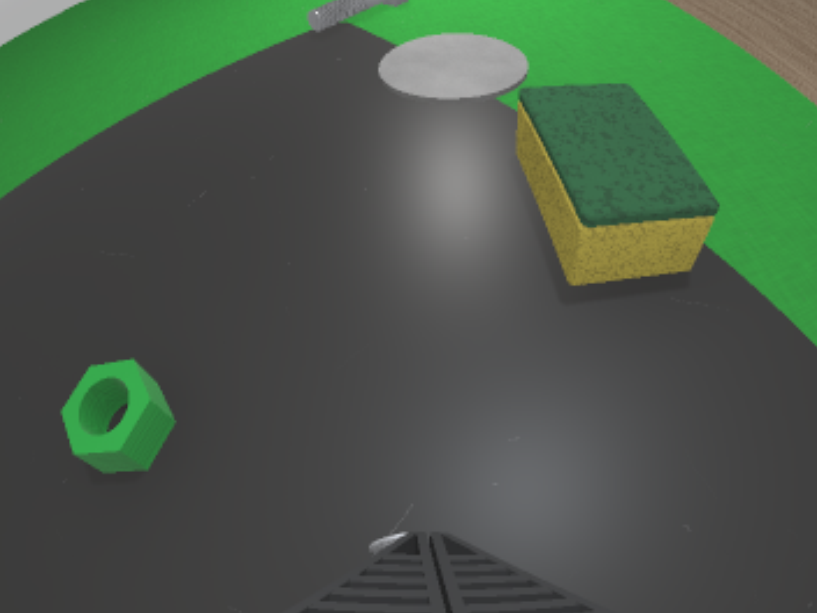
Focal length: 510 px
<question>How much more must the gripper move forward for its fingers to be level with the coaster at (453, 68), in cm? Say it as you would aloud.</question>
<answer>twenty-three centimetres</answer>
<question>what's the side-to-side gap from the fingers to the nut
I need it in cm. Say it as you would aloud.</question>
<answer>left: twelve centimetres</answer>
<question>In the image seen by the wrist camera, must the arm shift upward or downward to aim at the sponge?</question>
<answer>up</answer>
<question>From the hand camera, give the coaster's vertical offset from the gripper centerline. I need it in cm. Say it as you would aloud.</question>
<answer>up: nineteen centimetres</answer>
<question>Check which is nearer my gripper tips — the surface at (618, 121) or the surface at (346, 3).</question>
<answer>the surface at (618, 121)</answer>
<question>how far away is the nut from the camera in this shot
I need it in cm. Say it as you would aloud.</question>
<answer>eighteen centimetres</answer>
